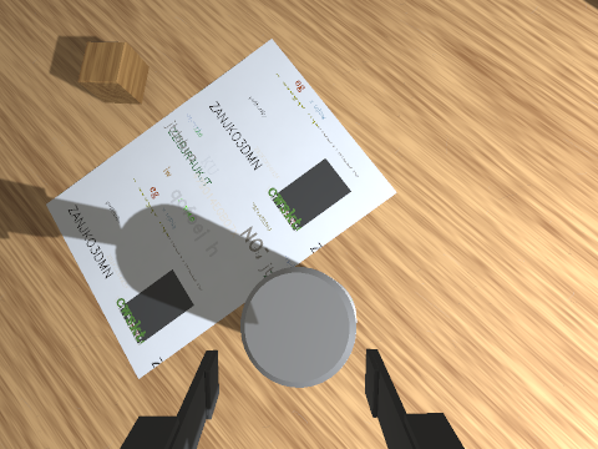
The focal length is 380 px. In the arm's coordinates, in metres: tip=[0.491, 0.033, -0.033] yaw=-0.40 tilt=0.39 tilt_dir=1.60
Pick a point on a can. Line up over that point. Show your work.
Can: pixel (298, 327)
Spot straight below the gripper: (307, 353)
Error right in the image ≈ -0.005 m
Error up in the image ≈ 0.015 m
Image right, in the arm's axes = (cos(yaw), sin(yaw)) = (cos(-0.40), sin(-0.40)) = (0.921, -0.389)
Image up, in the arm's axes = (-sin(yaw), cos(yaw)) = (0.389, 0.921)
Move = error right × image right + error up × image up = -0.005 × (0.921, -0.389) + 0.015 × (0.389, 0.921) = (0.001, 0.016) m
New position = tip + move = (0.491, 0.033) + (0.001, 0.016) = (0.492, 0.049) m
Distance to move = √(0.001² + 0.016²) = 0.016 m
Lined up before the move (within 0.02 m)? 0.016 < 0.02, so yes
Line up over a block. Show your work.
Block: pixel (113, 72)
Spot straight below the gripper: (307, 353)
Error right in the image ≈ -0.195 m
Error up in the image ≈ 0.248 m
Image right, in the arm's axes = (cos(yaw), sin(yaw)) = (cos(-0.40), sin(-0.40)) = (0.921, -0.389)
Image up, in the arm's axes = (-sin(yaw), cos(yaw)) = (0.389, 0.921)
Move = error right × image right + error up × image up = -0.195 × (0.921, -0.389) + 0.248 × (0.389, 0.921) = (-0.083, 0.304) m
New position = tip + move = (0.491, 0.033) + (-0.083, 0.304) = (0.408, 0.337) m
Distance to move = √((-0.083)² + 0.304²) = 0.315 m
Lined up before the move (within 0.02 m)? 0.315 ≥ 0.02, so no
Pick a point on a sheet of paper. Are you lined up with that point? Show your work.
Sheet of paper: pixel (214, 205)
Spot straight below the gripper: (307, 353)
Error right in the image ≈ -0.105 m
Error up in the image ≈ 0.123 m
Image right, in the arm's axes = (cos(yaw), sin(yaw)) = (cos(-0.40), sin(-0.40)) = (0.921, -0.389)
Image up, in the arm's axes = (-sin(yaw), cos(yaw)) = (0.389, 0.921)
Move = error right × image right + error up × image up = -0.105 × (0.921, -0.389) + 0.123 × (0.389, 0.921) = (-0.049, 0.154) m
New position = tip + move = (0.491, 0.033) + (-0.049, 0.154) = (0.442, 0.187) m
Distance to move = √((-0.049)² + 0.154²) = 0.162 m
Lined up (within 0.02 m)? 0.162 ≥ 0.02, so no
